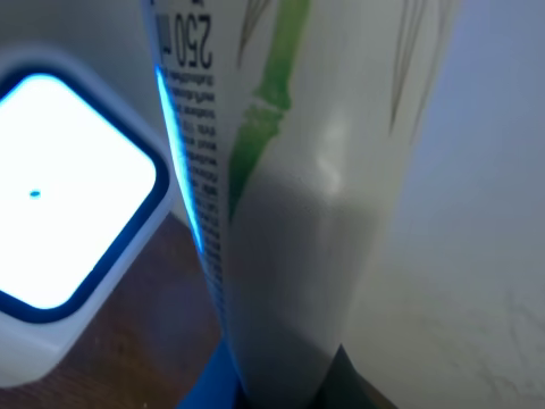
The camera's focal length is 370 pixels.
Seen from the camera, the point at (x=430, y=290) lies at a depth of 0.254 m.
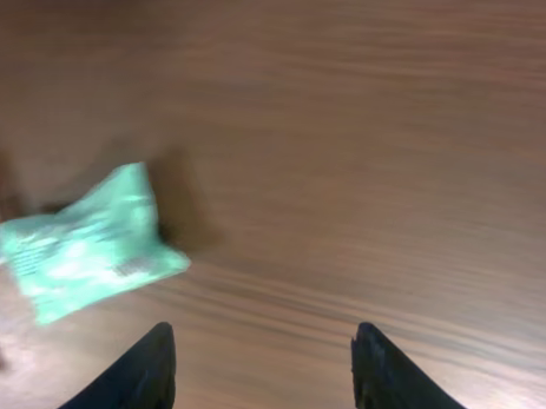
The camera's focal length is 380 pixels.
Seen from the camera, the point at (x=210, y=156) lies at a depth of 0.254 m.
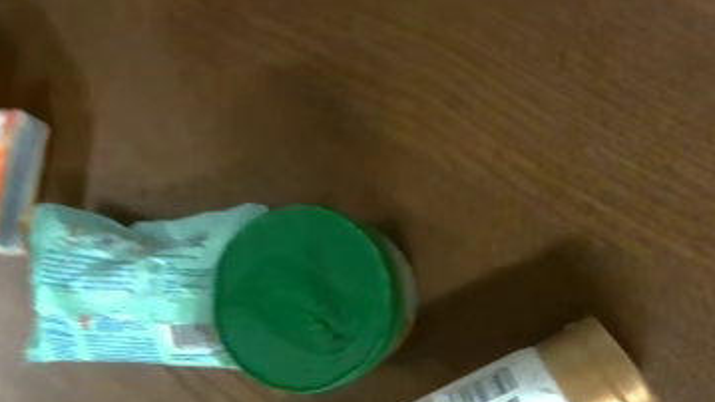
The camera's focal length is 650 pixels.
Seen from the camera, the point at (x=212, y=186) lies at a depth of 0.329 m.
